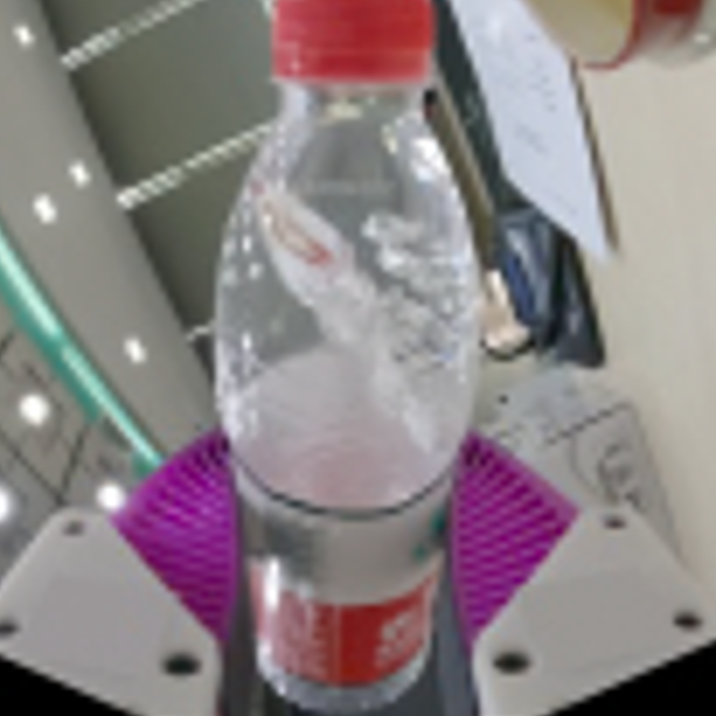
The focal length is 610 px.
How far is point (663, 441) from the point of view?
526 millimetres

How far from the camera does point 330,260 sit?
98 millimetres

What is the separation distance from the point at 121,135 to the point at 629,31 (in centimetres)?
541.0

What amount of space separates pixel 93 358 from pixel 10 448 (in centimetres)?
118.6

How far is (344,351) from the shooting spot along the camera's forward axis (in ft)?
0.335

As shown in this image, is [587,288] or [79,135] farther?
[79,135]

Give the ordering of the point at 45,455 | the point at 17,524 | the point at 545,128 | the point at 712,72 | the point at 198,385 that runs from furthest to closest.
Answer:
the point at 198,385
the point at 45,455
the point at 17,524
the point at 545,128
the point at 712,72

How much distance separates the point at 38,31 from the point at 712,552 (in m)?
5.463

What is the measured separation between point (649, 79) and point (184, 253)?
17.385 feet

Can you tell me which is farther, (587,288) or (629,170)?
(587,288)

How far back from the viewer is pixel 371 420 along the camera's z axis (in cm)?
10.7

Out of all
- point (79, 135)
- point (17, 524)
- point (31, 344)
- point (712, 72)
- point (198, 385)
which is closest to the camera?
point (712, 72)

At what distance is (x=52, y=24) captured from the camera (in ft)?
13.893

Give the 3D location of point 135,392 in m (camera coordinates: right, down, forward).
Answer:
(-1.582, 0.312, 4.197)

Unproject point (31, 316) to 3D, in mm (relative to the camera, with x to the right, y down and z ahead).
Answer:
(-2028, -154, 3416)

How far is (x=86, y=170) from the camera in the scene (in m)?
4.425

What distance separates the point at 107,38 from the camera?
433.6cm

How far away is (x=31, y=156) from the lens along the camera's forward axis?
3.637 meters

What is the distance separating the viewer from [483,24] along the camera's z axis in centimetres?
44.7

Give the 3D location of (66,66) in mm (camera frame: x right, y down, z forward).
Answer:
(-2591, -2404, 4410)

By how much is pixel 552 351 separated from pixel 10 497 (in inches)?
109.26

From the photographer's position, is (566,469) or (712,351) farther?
(566,469)

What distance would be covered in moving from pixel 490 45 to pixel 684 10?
429mm
